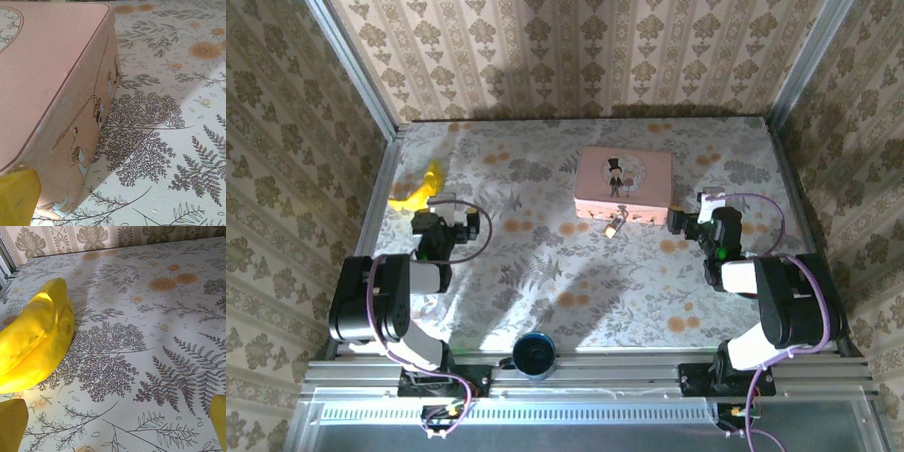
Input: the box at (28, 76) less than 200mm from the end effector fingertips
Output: Yes
